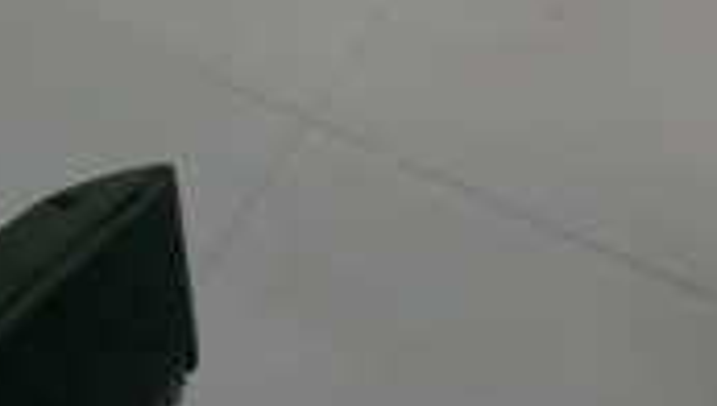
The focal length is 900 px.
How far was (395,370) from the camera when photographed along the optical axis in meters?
0.196

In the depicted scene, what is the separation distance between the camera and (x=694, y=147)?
0.657 feet

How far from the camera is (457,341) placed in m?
0.195

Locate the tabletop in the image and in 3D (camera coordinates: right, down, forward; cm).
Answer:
[644,171], at (6.6, -0.7, 20.1)

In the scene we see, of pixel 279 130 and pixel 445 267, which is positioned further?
pixel 279 130

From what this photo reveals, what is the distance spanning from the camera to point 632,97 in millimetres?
209

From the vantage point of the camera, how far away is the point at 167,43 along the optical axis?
0.810 ft

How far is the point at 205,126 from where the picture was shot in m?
0.234

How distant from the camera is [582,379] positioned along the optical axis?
0.608ft

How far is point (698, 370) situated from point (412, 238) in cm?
7.0

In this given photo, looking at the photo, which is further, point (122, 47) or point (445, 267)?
point (122, 47)

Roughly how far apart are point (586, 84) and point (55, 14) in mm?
143

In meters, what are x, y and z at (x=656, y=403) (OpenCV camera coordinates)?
(0.061, 0.042, 0.179)

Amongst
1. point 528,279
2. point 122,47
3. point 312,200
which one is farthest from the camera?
point 122,47

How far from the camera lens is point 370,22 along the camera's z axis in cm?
23.6

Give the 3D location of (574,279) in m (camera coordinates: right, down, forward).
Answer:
(0.047, 0.017, 0.195)

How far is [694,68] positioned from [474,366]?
0.294 feet

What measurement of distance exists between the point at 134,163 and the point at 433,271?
8.0 centimetres
